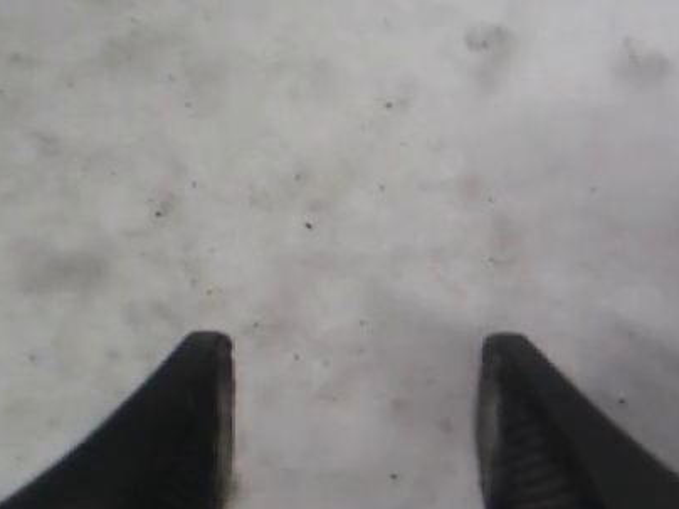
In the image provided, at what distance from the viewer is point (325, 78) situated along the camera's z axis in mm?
185

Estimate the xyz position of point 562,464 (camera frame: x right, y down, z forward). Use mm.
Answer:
(22, 21, 86)

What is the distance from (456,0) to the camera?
17.9cm

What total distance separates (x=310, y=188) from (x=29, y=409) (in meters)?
0.084

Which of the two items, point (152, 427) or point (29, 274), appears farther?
point (29, 274)

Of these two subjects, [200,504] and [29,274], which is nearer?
[200,504]

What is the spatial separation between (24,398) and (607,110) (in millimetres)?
148

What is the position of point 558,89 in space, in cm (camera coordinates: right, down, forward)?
(4.7, -3.5, 17.5)

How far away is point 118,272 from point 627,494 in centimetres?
14.1

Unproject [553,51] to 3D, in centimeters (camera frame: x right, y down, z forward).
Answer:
(4.7, -4.4, 17.5)

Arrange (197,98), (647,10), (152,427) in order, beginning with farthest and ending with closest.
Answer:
(197,98), (647,10), (152,427)

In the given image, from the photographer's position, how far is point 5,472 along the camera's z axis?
202mm

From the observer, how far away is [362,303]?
0.185m

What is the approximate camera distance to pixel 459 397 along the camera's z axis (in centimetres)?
18.1

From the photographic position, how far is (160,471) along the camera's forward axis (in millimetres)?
84

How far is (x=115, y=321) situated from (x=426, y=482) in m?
0.079

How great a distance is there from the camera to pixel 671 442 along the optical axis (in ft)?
0.566

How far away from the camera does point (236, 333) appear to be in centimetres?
19.1

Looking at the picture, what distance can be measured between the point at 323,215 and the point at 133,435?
0.102 m

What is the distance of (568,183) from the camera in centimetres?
17.5

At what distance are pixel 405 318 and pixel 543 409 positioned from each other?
8.7 centimetres

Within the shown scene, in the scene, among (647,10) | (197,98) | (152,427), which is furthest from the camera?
(197,98)
